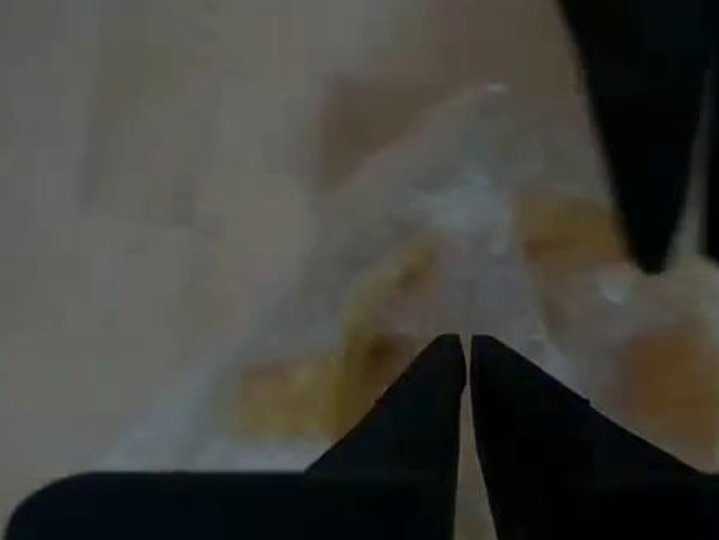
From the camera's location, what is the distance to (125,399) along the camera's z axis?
0.197 m

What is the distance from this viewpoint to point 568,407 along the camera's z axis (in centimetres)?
6.9

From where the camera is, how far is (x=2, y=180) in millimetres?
201

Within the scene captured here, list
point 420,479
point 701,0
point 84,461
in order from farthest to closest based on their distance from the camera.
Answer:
point 84,461 > point 701,0 > point 420,479

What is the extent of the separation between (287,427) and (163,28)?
156 millimetres

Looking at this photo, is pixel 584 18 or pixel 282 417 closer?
pixel 584 18

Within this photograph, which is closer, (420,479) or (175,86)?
(420,479)

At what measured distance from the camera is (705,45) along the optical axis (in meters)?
0.070

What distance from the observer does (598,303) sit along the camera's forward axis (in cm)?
20.6

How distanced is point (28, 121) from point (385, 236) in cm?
13.5

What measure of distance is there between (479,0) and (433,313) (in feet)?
0.422

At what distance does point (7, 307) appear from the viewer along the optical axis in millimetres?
198

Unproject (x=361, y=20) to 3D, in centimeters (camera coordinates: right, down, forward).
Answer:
(0.1, -9.9, 21.0)

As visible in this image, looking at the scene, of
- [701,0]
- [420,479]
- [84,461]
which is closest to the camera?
[420,479]

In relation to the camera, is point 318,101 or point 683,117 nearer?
point 683,117

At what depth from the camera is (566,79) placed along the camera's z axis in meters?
0.211

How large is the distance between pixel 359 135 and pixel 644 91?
0.139 metres

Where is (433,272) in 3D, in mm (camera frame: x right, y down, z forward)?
(29, 1, 206)

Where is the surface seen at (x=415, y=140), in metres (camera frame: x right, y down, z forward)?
(0.023, -0.051, 0.208)

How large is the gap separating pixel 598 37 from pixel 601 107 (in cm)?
1.2

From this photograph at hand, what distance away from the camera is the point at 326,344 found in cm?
20.3

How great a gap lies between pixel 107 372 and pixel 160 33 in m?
0.126

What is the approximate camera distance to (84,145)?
203 millimetres
